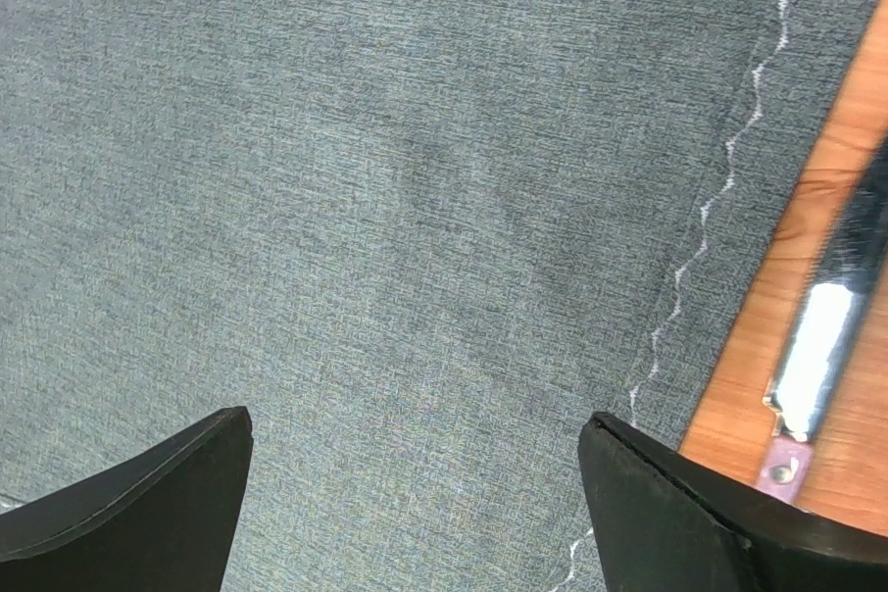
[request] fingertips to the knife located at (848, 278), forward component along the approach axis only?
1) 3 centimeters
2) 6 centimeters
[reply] 2) 6 centimeters
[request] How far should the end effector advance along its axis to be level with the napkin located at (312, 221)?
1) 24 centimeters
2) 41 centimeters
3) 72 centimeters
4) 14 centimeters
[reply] 4) 14 centimeters
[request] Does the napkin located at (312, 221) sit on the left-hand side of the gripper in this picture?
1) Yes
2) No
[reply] 1) Yes
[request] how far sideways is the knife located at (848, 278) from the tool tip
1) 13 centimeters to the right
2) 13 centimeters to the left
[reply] 1) 13 centimeters to the right
